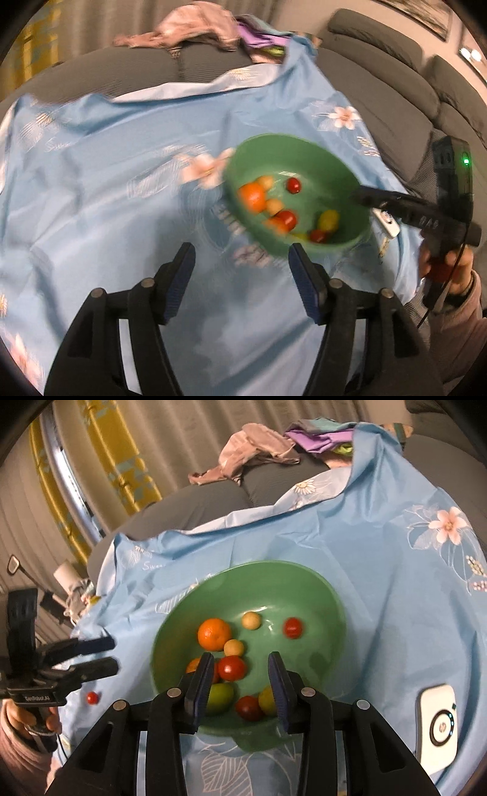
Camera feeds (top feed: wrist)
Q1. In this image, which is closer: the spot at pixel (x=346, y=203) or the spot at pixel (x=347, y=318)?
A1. The spot at pixel (x=347, y=318)

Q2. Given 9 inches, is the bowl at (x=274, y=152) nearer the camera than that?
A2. No

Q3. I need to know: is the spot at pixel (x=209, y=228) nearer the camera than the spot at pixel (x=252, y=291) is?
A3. No

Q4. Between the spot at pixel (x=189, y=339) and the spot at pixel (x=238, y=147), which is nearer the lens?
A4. The spot at pixel (x=189, y=339)

